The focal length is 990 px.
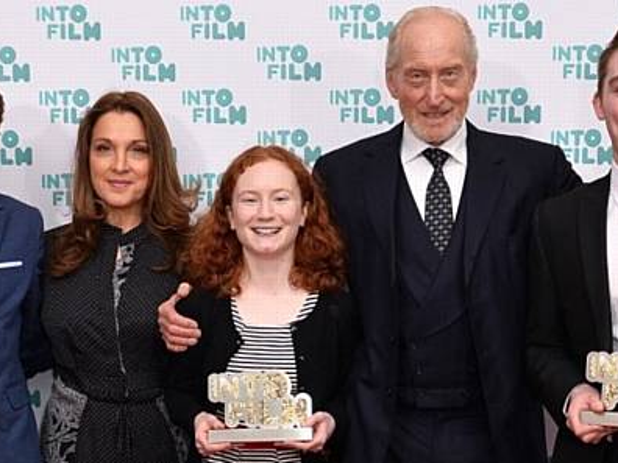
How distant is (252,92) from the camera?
298 cm

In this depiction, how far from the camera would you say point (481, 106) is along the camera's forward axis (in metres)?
2.95

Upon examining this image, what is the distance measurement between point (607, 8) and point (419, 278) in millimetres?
1175

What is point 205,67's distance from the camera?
2976 mm

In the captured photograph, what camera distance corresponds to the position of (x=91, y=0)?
2970 millimetres

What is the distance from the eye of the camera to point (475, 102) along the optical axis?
296 cm

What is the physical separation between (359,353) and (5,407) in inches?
34.2

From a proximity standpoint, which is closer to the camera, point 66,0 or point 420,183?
point 420,183

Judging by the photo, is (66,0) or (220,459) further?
(66,0)

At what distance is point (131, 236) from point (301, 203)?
483 millimetres

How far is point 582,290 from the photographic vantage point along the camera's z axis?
6.70ft

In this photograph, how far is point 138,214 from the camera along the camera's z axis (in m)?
2.59

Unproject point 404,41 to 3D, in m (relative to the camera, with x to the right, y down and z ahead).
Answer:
(0.23, -0.45, 2.33)

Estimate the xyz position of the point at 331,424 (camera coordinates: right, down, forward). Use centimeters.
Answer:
(5, 43, 222)

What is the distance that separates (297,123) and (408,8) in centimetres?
48

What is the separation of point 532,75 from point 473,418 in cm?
115

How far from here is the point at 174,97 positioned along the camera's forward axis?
300 cm

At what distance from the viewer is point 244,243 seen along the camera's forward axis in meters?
2.31

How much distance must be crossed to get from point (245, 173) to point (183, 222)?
0.33 meters

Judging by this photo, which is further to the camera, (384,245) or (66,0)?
(66,0)

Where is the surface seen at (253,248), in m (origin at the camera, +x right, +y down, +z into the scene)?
(-0.13, 0.04, 2.28)
